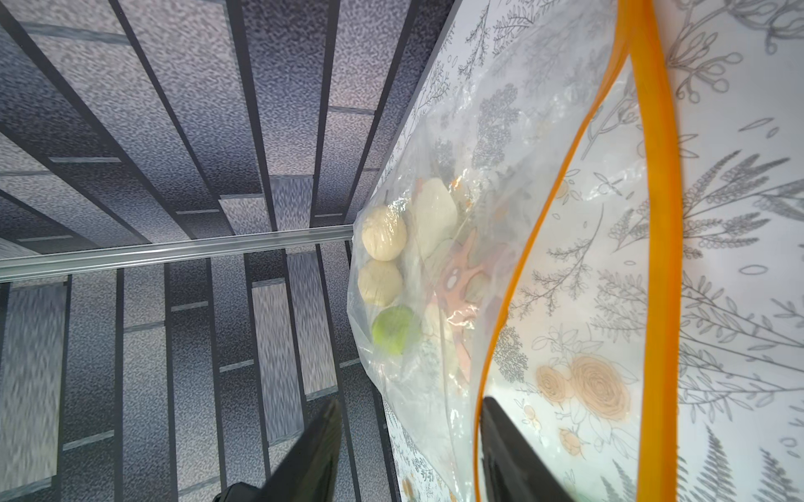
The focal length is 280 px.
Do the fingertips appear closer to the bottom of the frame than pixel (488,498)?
No.
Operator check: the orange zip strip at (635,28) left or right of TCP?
Right.
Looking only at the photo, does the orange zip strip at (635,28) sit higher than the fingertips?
Yes.
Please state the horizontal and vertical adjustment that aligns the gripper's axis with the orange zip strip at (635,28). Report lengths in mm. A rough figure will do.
Right by 120mm; up by 121mm.
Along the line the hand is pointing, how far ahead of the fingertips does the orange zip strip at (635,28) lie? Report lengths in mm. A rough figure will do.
121mm.
